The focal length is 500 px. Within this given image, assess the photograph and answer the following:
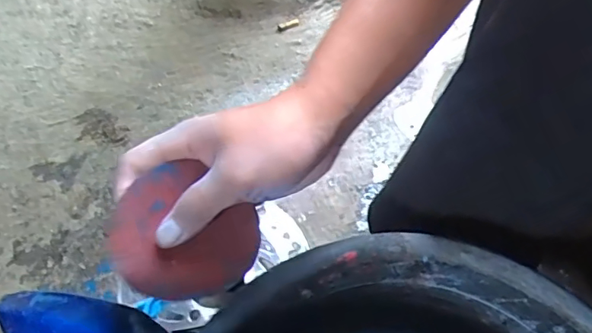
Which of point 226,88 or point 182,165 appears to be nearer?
point 182,165

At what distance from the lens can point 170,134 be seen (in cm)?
31.2

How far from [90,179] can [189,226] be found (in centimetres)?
44.3

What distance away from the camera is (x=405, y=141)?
0.711m

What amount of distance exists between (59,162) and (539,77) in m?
0.625

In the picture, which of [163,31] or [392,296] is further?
[163,31]

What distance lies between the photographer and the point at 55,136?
28.21 inches

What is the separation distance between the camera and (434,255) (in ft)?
1.163

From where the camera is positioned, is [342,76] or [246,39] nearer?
[342,76]

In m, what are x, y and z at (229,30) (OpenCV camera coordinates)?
(-0.108, -0.221, 0.817)

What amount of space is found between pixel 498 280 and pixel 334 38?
0.655 ft

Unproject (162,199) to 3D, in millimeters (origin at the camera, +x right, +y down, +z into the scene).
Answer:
(-82, 20, 310)

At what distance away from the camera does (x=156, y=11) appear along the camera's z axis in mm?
827

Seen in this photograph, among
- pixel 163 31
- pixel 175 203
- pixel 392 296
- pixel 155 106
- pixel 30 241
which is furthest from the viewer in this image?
pixel 163 31

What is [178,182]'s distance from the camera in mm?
311

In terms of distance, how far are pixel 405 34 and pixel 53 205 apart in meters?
0.537

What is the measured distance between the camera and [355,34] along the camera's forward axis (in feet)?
1.045

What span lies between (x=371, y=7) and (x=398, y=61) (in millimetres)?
40

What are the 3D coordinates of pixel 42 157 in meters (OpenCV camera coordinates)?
(-0.353, -0.012, 0.700)

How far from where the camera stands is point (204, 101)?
2.452ft

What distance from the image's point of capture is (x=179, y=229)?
301 mm

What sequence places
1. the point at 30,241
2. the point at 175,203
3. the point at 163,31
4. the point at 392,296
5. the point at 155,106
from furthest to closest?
1. the point at 163,31
2. the point at 155,106
3. the point at 30,241
4. the point at 392,296
5. the point at 175,203

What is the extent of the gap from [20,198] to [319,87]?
0.532 meters
